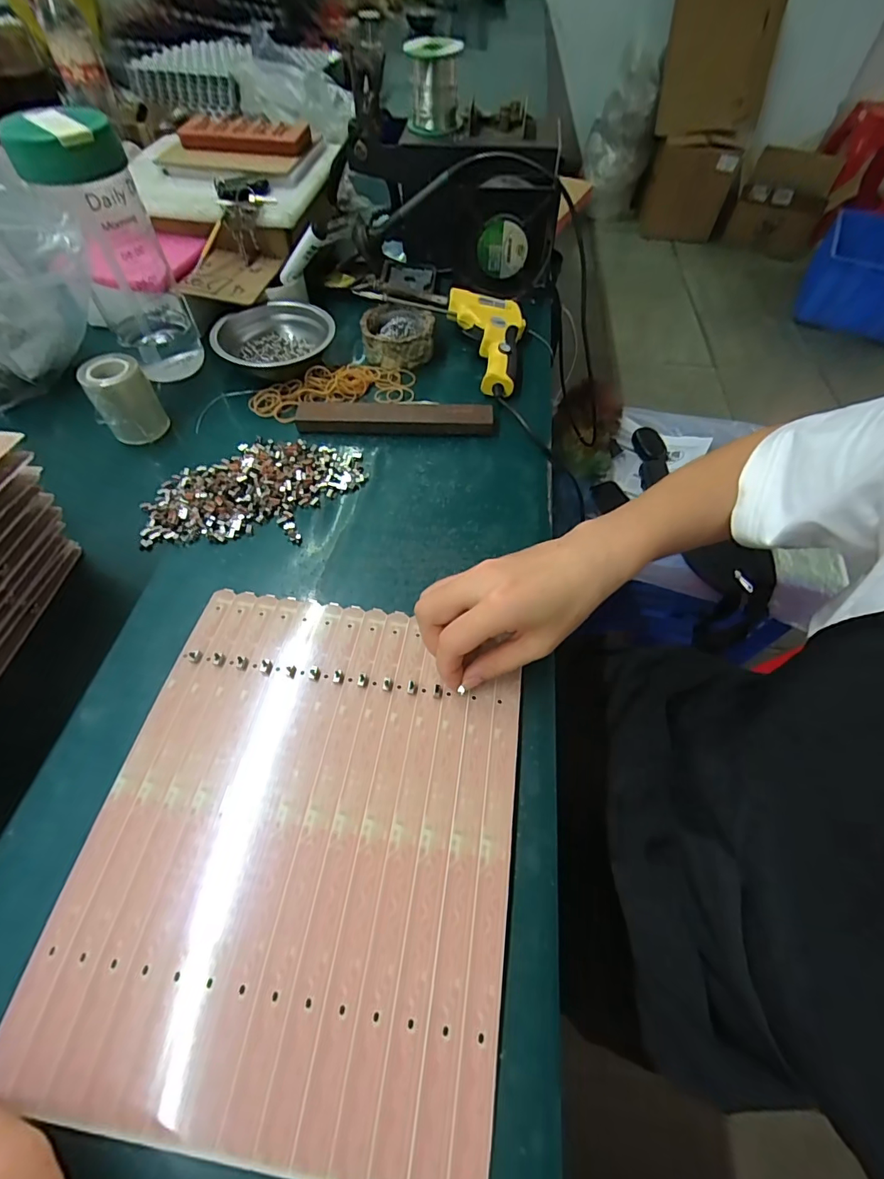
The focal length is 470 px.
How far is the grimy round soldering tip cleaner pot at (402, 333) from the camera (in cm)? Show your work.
Endpoints: (361, 334), (434, 334)
Actual span ≈ 8.4 cm
Apparent span = 434 − 361 = 73 px
Distance = focal length × actual span ÷ apparent span = 470 × 8.4 ÷ 73 = 54.1 cm
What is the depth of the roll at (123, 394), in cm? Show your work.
Endpoints: (98, 356), (151, 444)
Actual span ≈ 9.8 cm
Apparent span = √((151 − 98)² + (444 − 356)²) = 103 px
Distance = focal length × actual span ÷ apparent span = 470 × 9.8 ÷ 103 = 44.7 cm
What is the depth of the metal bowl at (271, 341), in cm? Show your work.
Endpoints: (216, 355), (333, 319)
Actual span ≈ 13.6 cm
Apparent span = √((333 − 216)² + (355 − 319)²) = 122 px
Distance = focal length × actual span ÷ apparent span = 470 × 13.6 ÷ 122 = 52.4 cm
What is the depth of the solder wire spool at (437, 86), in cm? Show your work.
Endpoints: (433, 36), (433, 136)
Actual span ≈ 11.6 cm
Apparent span = 136 − 36 = 100 px
Distance = focal length × actual span ÷ apparent span = 470 × 11.6 ÷ 100 = 54.5 cm
